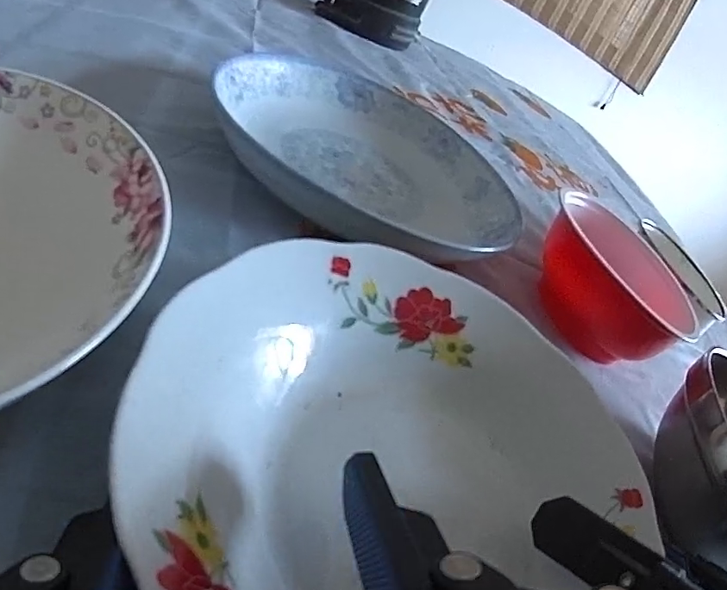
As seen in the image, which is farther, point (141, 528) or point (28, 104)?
point (28, 104)

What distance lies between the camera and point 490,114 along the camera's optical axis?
0.580m

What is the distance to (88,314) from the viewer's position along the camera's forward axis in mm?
126

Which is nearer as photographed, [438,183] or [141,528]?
[141,528]

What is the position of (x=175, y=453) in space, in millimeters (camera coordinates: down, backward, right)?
(34, -103, -39)

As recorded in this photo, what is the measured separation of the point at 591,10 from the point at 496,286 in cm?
209.7

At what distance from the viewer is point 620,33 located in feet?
6.034

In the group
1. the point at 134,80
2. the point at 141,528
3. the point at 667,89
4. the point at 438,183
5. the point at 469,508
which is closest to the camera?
the point at 141,528

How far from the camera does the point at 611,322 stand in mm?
251

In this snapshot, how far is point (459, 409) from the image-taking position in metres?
0.182

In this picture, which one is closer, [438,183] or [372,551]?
[372,551]

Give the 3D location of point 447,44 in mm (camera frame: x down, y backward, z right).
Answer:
(-959, -1862, 359)

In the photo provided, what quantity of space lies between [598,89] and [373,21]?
6.054 feet

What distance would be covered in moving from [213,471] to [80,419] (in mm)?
41

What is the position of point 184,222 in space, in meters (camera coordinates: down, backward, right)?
(-0.029, -0.196, -0.069)

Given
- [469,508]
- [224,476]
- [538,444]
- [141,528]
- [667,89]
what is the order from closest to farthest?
1. [141,528]
2. [224,476]
3. [469,508]
4. [538,444]
5. [667,89]

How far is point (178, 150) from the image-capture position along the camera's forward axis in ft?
0.753

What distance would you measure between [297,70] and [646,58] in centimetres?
225.7

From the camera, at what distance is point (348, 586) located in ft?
0.394

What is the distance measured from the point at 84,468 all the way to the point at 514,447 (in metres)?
0.142

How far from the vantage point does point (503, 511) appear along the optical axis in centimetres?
16.2

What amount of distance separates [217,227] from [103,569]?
0.498 feet

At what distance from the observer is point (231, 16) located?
439 millimetres
